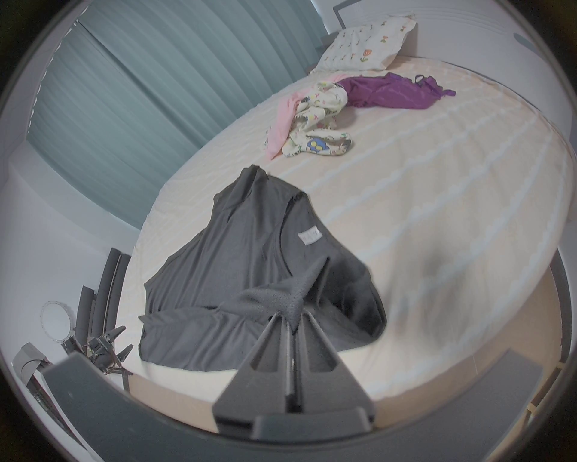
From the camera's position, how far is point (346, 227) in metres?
0.206

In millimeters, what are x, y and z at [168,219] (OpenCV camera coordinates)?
(-548, -55, 603)

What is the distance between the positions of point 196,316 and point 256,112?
1.050 m

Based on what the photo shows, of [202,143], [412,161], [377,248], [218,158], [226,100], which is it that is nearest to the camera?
[377,248]

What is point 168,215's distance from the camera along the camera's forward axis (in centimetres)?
62.6

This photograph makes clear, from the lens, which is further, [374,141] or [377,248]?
[374,141]

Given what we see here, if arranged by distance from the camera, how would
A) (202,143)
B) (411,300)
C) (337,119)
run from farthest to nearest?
(202,143), (337,119), (411,300)

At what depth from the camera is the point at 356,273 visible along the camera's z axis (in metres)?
0.161

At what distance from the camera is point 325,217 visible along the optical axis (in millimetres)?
229

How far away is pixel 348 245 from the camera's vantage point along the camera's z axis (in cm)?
19.1

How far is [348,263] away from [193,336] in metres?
0.293

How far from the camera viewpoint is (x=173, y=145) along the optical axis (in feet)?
4.029

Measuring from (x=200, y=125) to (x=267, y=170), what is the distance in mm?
1411

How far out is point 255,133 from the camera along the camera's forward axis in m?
0.570

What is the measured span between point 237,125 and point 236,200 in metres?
0.814

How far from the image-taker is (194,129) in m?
1.187

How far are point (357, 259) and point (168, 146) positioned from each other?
1885mm

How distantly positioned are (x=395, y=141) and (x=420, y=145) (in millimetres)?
46

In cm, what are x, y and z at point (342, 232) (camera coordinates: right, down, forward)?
(7.4, 0.2, 20.4)

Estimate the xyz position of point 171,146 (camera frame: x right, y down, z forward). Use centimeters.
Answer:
(-117.5, -85.8, 122.1)

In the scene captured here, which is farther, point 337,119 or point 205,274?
point 337,119

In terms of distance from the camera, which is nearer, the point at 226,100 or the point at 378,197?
the point at 378,197

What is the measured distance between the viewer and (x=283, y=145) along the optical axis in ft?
1.140
